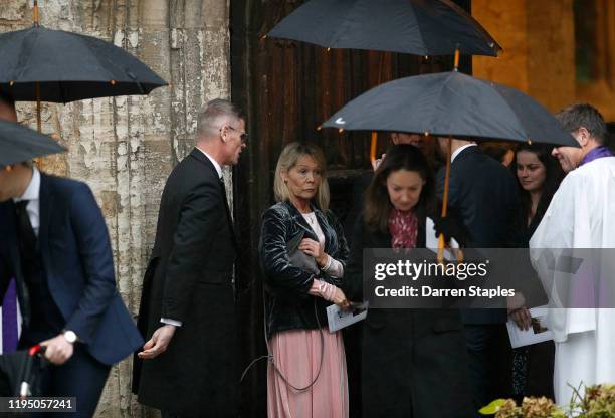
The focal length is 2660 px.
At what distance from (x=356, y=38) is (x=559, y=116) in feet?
3.78

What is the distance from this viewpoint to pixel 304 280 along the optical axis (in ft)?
47.3

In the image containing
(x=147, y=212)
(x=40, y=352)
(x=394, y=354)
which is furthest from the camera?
(x=147, y=212)

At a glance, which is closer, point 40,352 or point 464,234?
point 40,352

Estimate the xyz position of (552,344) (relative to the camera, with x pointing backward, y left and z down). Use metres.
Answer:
(-15.53, -1.43, 0.79)

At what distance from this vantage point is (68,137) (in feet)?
49.4

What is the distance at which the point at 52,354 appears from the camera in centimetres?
1045

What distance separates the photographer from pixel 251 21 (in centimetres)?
1597

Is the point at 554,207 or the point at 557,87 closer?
the point at 554,207

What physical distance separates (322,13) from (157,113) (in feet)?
4.78

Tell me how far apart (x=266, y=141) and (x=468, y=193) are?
2.00 meters

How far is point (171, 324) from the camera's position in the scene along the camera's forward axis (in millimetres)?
13680

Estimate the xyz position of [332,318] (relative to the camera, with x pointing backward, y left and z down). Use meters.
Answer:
(-14.72, -0.14, 0.60)

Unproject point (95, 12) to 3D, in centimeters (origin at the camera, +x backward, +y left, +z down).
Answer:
(-1512, 120, -112)

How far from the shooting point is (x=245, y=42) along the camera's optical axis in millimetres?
15914

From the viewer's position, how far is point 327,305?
1489 centimetres

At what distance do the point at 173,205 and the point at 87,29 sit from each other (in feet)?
5.55

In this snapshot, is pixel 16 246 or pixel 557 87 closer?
pixel 16 246

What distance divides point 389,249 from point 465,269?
449mm

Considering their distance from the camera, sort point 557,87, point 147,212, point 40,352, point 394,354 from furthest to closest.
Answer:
1. point 557,87
2. point 147,212
3. point 394,354
4. point 40,352

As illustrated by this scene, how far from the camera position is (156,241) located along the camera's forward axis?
47.0 feet

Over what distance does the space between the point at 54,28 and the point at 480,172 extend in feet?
8.39

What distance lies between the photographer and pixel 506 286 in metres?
14.5
